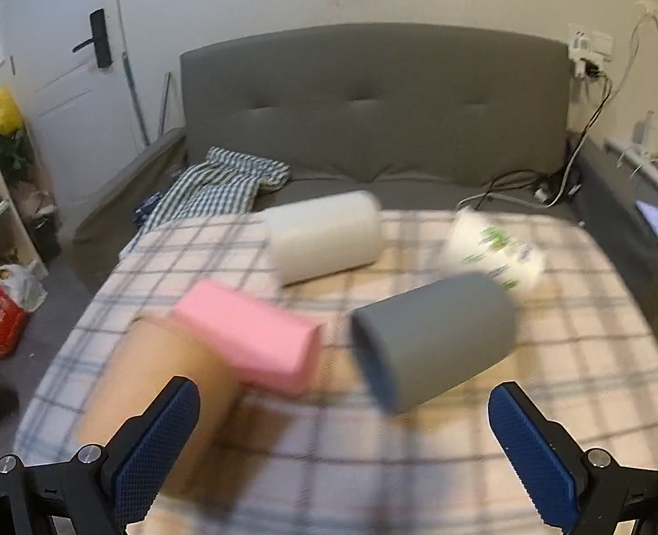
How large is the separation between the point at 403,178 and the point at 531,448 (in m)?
0.93

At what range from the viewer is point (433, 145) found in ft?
2.87

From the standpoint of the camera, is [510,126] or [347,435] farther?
[510,126]

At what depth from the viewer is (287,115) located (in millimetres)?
919

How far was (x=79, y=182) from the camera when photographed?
1374 millimetres

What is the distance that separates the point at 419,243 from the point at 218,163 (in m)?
0.79

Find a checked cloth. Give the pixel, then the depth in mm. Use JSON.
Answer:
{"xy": [217, 190], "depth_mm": 829}

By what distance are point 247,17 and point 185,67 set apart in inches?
9.72

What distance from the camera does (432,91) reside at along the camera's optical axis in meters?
0.80

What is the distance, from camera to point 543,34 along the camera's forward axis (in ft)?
2.27

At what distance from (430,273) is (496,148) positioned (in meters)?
0.70

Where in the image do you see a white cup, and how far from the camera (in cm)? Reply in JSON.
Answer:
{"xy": [323, 234], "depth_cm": 29.8}

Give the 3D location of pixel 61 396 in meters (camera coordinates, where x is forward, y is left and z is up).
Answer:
(0.233, 0.249, -0.114)

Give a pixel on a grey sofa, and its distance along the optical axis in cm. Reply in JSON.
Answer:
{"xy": [379, 110], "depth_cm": 86.3}

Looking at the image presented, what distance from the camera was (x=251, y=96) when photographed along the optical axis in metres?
0.91

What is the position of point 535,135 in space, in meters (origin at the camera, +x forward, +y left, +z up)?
(0.781, -0.559, 0.369)

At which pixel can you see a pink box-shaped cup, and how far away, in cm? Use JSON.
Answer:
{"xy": [255, 342], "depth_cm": 20.9}

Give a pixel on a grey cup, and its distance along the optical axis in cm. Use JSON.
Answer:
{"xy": [436, 342], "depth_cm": 18.3}

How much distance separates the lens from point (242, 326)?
216 millimetres

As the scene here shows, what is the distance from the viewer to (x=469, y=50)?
2.363ft

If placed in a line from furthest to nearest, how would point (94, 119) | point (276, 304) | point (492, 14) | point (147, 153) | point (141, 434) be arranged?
point (94, 119)
point (147, 153)
point (492, 14)
point (276, 304)
point (141, 434)

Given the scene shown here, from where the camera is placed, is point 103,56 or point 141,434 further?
point 103,56
